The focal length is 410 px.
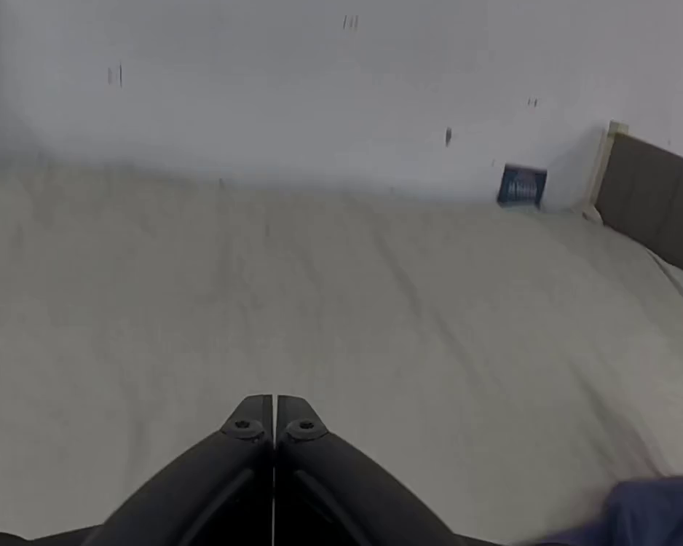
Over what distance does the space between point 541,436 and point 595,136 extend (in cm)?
122.7

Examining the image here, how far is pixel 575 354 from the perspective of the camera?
595 millimetres

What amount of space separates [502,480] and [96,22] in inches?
51.64

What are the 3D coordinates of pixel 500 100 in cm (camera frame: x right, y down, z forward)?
(50.3, -50.6, 114.5)

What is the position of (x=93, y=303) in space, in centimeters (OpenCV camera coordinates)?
(-33.0, 5.0, 49.2)

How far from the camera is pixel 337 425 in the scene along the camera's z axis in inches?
16.59

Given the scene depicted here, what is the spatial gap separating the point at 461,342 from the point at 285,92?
0.816 m

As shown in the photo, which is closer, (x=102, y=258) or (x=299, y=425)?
(x=299, y=425)

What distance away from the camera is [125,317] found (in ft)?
1.594

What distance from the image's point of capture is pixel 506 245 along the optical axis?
0.937m

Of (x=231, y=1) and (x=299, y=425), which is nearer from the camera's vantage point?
(x=299, y=425)

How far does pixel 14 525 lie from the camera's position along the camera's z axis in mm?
228

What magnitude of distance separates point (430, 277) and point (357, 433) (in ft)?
1.268

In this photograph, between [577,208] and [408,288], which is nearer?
[408,288]

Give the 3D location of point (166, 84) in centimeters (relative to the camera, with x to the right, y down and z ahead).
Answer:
(-47.3, -51.4, 98.1)

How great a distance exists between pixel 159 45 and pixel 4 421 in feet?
3.293

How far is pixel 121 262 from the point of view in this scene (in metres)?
0.587

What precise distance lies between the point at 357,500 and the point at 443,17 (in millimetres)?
1228

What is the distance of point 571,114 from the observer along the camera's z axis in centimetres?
119.9

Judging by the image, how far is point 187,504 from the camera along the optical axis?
2.51 inches

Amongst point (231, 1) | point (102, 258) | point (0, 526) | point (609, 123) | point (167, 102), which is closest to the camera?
point (0, 526)

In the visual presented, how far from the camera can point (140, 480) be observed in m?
0.312

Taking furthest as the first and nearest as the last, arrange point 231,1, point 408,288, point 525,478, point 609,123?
point 609,123 → point 231,1 → point 408,288 → point 525,478
